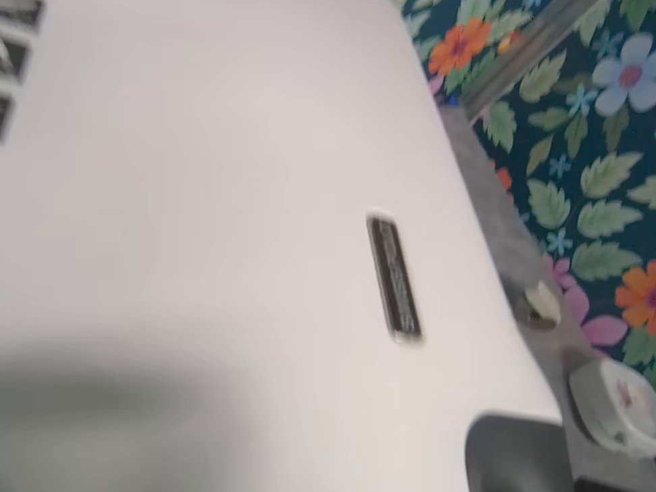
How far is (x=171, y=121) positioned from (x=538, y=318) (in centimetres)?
55.2

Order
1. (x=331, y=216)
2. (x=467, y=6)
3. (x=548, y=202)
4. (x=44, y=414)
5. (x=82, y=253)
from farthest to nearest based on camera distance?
1. (x=548, y=202)
2. (x=467, y=6)
3. (x=331, y=216)
4. (x=82, y=253)
5. (x=44, y=414)

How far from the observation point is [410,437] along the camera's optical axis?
16.4 cm

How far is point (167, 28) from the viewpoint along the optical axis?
20.6 cm

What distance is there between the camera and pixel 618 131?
0.70m

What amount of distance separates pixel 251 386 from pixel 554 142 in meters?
0.73

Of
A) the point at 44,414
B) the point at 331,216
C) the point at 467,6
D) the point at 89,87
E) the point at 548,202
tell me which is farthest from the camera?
the point at 548,202

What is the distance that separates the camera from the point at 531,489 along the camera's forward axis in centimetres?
18.5

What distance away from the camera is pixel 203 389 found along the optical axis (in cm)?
13.2

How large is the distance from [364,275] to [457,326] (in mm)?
47

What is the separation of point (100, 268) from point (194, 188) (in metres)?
0.05

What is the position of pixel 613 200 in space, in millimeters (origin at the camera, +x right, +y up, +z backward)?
(364, 53, -707)

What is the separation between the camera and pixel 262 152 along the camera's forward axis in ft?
0.64

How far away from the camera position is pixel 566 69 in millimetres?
752

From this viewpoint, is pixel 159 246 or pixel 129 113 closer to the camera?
pixel 159 246

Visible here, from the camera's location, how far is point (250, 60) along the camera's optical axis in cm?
22.5

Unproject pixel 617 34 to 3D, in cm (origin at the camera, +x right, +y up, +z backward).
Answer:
(36.0, 25.2, -70.5)

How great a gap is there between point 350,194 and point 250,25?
0.337ft

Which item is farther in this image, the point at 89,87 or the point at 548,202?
the point at 548,202

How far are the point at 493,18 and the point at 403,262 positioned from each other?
615 millimetres

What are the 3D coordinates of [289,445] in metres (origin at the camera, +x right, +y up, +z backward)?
(-0.013, -0.058, -0.138)

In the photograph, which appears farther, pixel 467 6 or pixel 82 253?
pixel 467 6

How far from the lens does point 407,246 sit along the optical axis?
21.6cm
